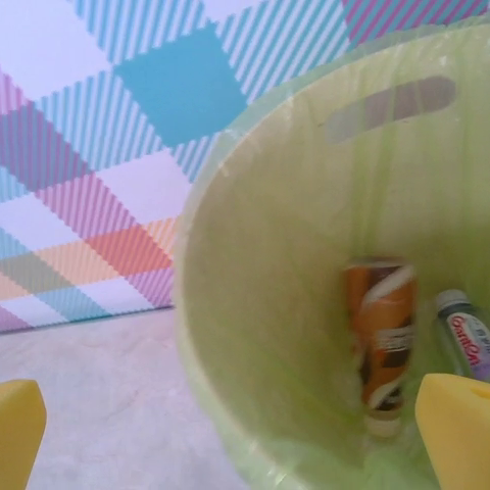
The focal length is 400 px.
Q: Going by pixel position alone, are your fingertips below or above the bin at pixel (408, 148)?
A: below
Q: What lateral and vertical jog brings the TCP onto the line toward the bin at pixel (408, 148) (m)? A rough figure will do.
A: 0.14 right and 0.01 up
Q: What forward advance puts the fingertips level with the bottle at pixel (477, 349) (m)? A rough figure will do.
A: 0.21
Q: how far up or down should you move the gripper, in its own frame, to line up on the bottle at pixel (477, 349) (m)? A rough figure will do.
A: 0.16 down
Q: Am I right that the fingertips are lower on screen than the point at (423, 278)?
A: yes
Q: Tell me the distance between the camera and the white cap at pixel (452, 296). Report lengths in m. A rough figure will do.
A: 0.39
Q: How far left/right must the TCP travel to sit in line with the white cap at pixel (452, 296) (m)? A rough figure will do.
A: 0.22 right
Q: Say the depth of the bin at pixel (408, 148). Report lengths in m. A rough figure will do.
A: 0.30
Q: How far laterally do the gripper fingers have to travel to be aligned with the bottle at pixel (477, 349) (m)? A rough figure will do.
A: 0.22 right
